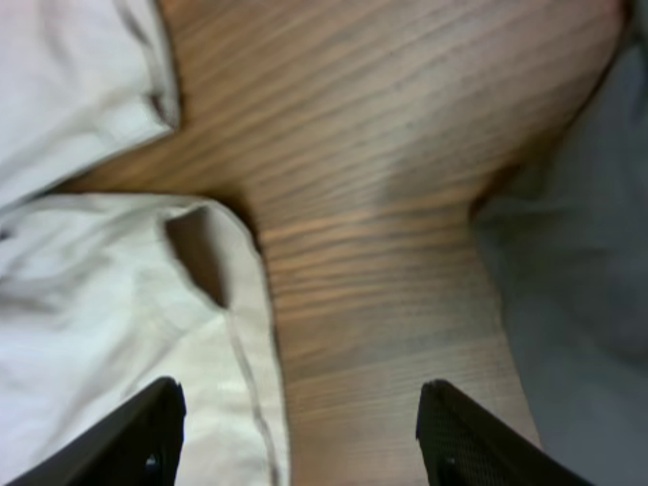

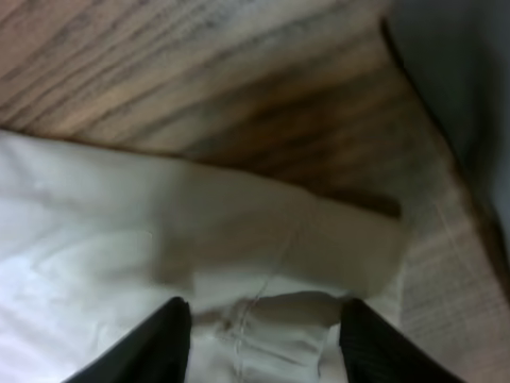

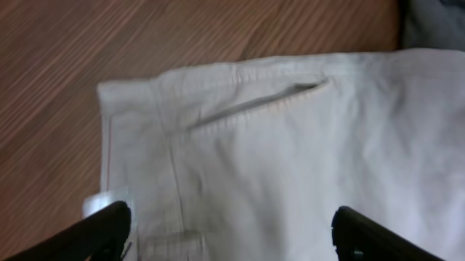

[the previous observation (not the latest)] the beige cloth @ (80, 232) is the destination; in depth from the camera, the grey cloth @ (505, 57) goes farther
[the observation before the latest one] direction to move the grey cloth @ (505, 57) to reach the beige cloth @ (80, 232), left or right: left
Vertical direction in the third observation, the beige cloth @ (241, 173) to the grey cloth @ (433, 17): up.
